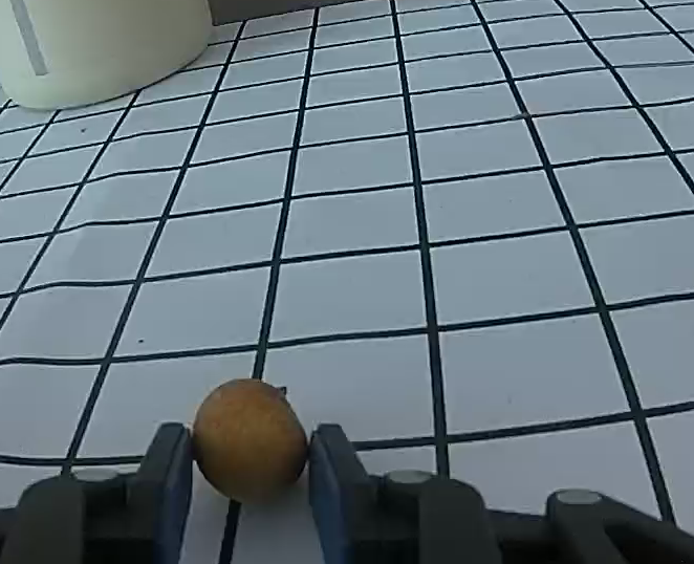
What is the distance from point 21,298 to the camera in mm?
257

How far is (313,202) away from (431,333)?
8.6 centimetres

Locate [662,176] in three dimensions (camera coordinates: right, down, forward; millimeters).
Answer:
(110, -35, 254)

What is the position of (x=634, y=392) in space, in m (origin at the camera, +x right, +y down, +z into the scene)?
(0.070, 0.027, 0.179)

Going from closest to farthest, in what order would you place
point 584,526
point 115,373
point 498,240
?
point 584,526 < point 115,373 < point 498,240

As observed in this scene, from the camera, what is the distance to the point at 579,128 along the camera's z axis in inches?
11.37

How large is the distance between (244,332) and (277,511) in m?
0.067

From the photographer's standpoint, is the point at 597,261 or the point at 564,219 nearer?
the point at 597,261

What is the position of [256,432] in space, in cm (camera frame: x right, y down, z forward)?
(-1.6, 2.7, 13.8)

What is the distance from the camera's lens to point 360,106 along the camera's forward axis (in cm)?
33.8

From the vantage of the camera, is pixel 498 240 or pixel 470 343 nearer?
pixel 470 343

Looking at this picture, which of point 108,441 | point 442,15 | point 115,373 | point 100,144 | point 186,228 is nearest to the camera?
point 108,441

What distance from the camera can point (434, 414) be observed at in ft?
0.610

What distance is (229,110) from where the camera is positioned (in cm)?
35.9

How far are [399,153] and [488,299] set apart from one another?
97mm

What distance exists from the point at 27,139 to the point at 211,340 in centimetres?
22.1

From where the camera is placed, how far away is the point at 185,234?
0.273 metres

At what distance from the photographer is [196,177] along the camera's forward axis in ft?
1.016

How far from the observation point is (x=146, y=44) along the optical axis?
1.291 ft

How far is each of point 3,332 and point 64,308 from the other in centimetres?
2.3

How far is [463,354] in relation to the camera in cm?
20.1

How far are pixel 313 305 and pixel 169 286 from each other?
0.173 feet
